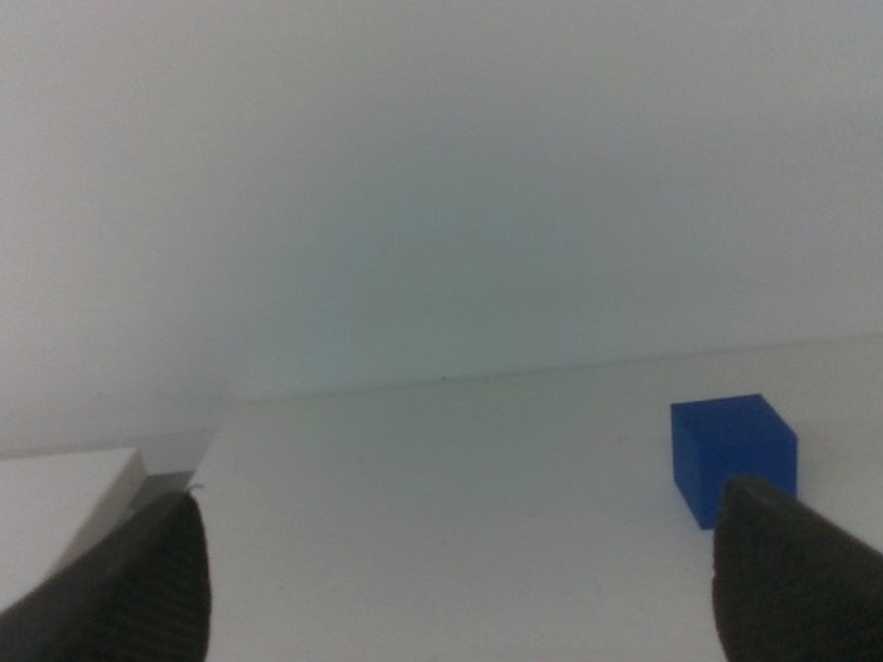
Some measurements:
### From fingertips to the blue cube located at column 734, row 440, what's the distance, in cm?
34.8 cm

